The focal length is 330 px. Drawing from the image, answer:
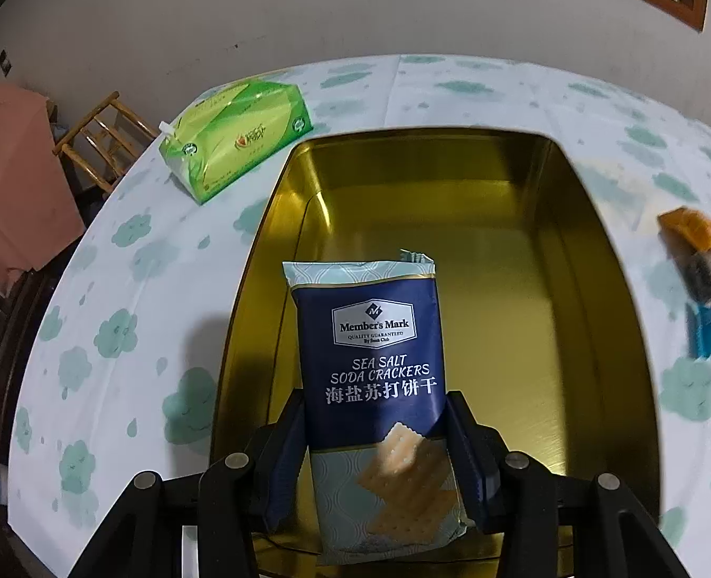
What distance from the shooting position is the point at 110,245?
0.283 meters

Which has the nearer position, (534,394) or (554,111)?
(534,394)

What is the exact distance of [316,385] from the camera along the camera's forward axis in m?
0.100

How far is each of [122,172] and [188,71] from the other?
1.730ft

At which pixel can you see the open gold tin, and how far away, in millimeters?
(580, 252), 145 millimeters

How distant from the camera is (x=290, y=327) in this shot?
181 millimetres

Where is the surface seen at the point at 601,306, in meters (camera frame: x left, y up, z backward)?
(-0.119, -0.006, -0.125)

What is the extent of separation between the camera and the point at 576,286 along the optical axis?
0.493 ft

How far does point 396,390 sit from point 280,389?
0.280 feet

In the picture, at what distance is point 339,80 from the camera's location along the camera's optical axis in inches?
14.77

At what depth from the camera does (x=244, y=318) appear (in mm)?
149

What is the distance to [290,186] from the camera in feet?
0.658

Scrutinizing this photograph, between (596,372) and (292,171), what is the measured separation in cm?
21.2

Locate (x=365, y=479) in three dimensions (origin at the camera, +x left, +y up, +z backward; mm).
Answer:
(-2, -60, -90)

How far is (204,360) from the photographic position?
18.4 centimetres

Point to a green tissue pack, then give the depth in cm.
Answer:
(237,136), 25.3 cm

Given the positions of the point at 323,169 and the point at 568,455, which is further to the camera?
the point at 323,169

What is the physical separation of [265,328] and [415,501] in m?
0.112

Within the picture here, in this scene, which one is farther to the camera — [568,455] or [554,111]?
[554,111]

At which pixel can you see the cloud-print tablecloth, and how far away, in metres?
(132, 294), 0.232 metres
